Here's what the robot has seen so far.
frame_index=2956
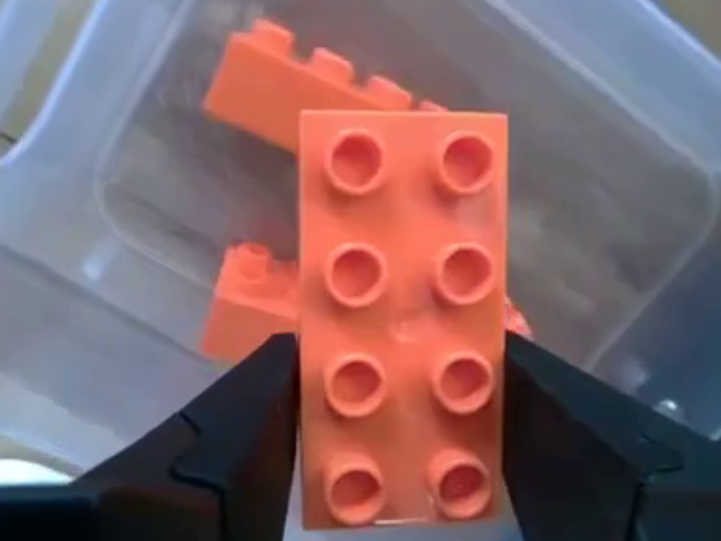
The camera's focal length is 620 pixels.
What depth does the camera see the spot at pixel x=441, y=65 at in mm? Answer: The spot at pixel x=441, y=65 appears at a camera distance of 178 millimeters.
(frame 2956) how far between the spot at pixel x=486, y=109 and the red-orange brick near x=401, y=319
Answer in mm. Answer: The vector from the spot at pixel x=486, y=109 to the red-orange brick near x=401, y=319 has a length of 111 millimeters.
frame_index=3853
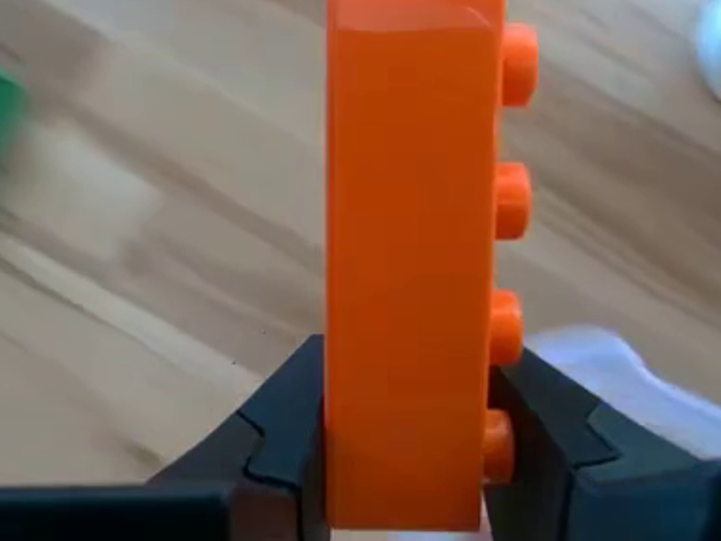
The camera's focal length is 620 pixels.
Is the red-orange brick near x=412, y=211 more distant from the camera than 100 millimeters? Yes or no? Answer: No
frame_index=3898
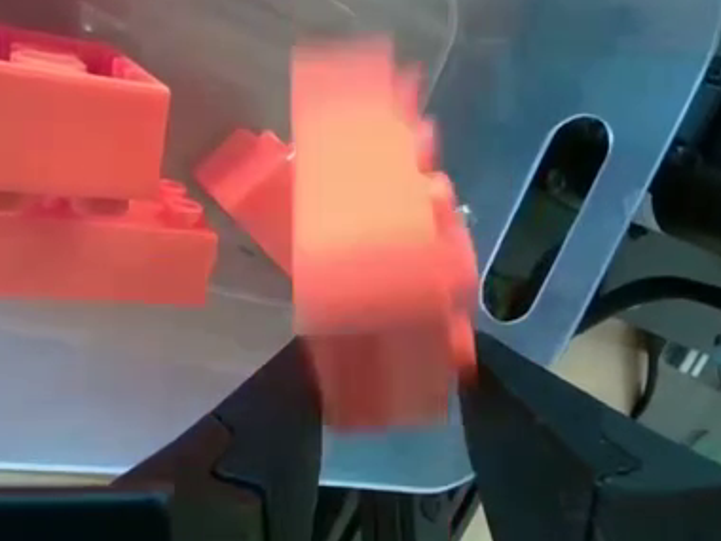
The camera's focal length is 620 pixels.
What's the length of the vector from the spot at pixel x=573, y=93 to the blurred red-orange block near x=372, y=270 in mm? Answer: The segment joining the spot at pixel x=573, y=93 and the blurred red-orange block near x=372, y=270 has a length of 108 millimeters.
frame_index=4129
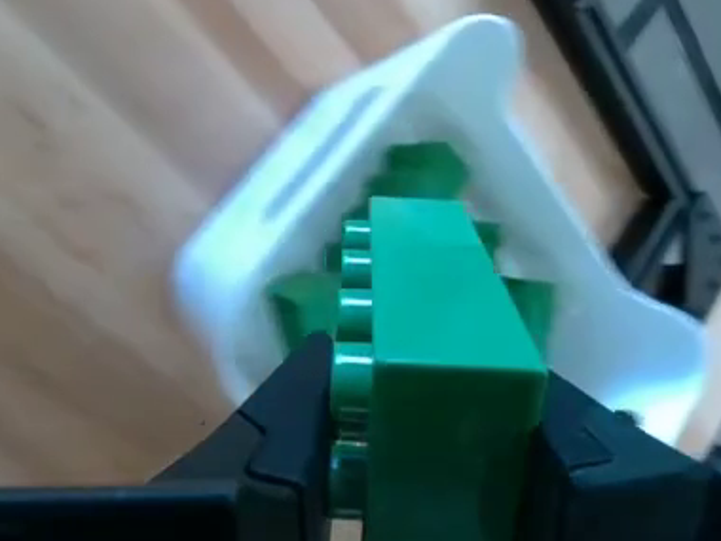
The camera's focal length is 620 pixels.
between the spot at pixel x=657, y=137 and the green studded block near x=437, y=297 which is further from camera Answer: Between the spot at pixel x=657, y=137 and the green studded block near x=437, y=297, the object deeper in the scene is the spot at pixel x=657, y=137.
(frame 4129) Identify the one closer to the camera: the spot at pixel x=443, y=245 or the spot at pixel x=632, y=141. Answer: From the camera's viewpoint, the closer of the spot at pixel x=443, y=245 and the spot at pixel x=632, y=141 is the spot at pixel x=443, y=245.
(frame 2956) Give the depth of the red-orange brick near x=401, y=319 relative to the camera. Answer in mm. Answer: The red-orange brick near x=401, y=319 lies at roughly 93 millimeters from the camera.
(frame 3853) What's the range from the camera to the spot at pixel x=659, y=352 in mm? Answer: From the lens, the spot at pixel x=659, y=352 is about 247 millimeters away.
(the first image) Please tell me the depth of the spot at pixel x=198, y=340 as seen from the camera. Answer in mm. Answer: Seen from the camera, the spot at pixel x=198, y=340 lies at a depth of 207 millimeters.
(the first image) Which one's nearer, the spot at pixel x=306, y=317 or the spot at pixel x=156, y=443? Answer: For the spot at pixel x=306, y=317 versus the spot at pixel x=156, y=443, closer to the camera is the spot at pixel x=156, y=443.
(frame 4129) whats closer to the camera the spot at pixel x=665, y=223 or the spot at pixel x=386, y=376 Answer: Weighing the spot at pixel x=665, y=223 against the spot at pixel x=386, y=376 for camera distance, the nearer is the spot at pixel x=386, y=376.
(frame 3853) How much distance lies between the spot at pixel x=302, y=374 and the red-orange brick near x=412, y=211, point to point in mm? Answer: The estimated distance from the red-orange brick near x=412, y=211 to the spot at pixel x=302, y=374 is 29 millimeters.
